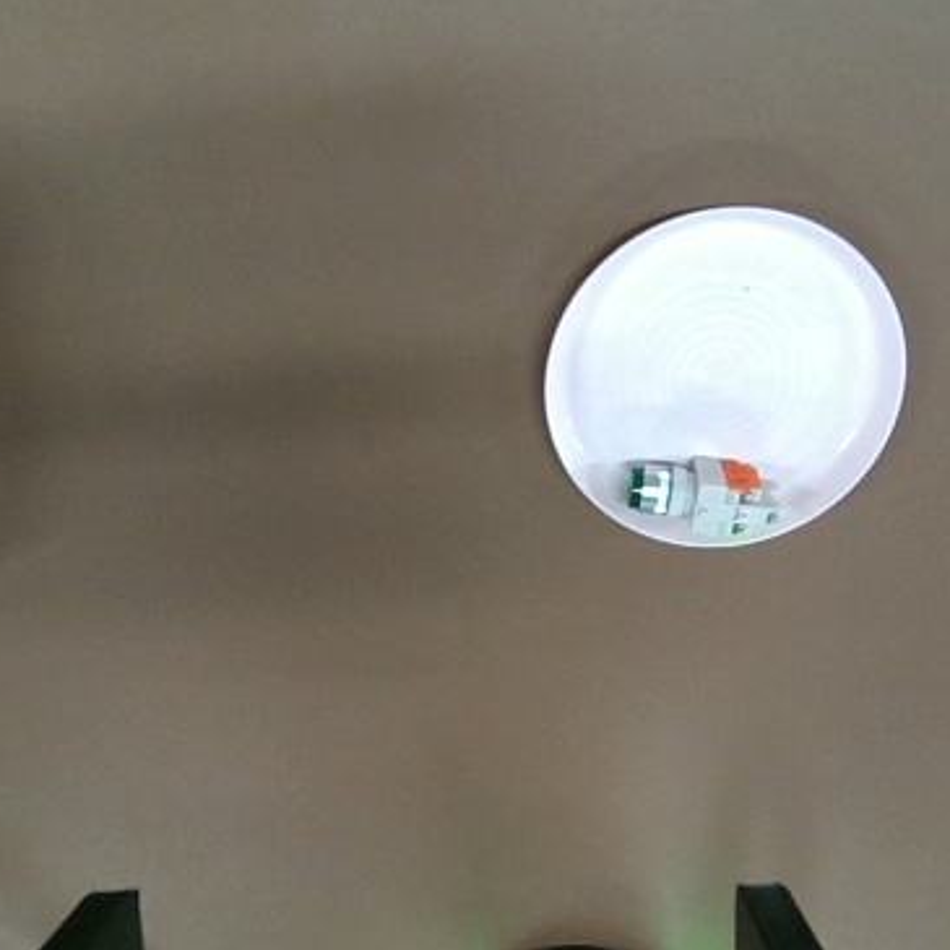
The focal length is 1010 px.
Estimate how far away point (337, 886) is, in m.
0.726
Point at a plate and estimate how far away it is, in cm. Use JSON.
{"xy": [735, 334], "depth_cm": 52.2}
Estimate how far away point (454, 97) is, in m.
0.477
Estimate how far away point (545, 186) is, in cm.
49.5
